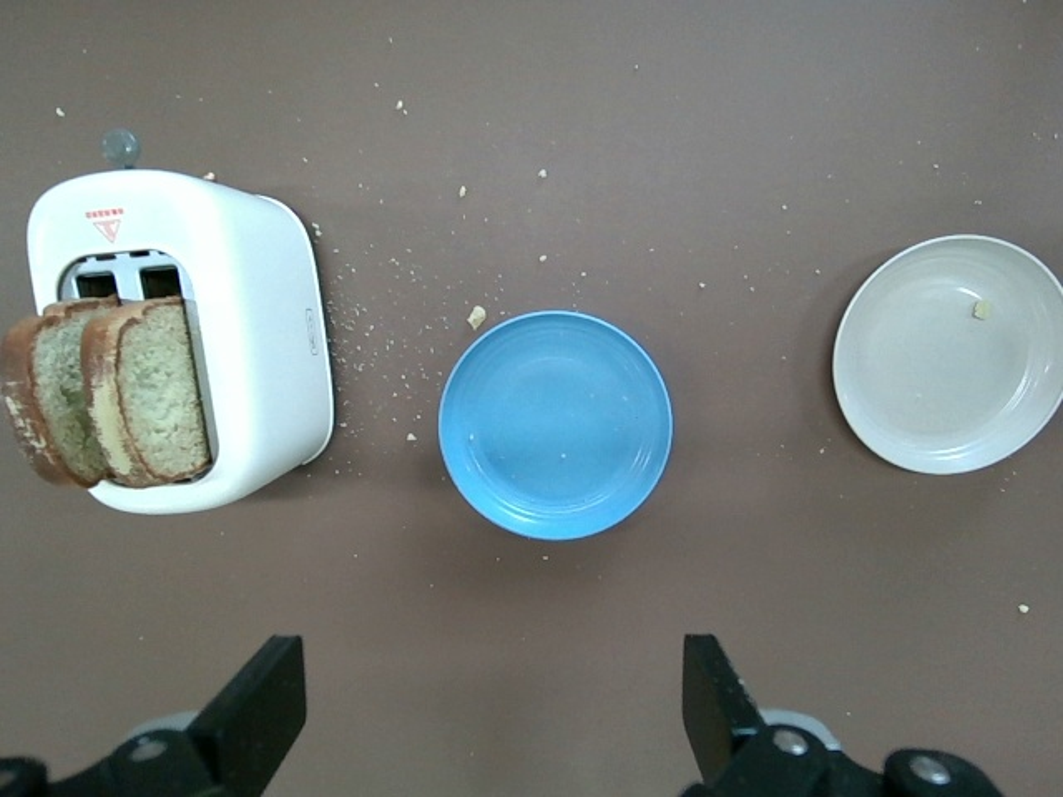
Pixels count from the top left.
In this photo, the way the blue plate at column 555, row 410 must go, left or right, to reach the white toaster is left.
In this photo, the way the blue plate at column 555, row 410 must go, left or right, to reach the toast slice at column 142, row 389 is left.
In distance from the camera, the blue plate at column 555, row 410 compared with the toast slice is farther.
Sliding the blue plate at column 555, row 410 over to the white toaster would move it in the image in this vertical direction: up.
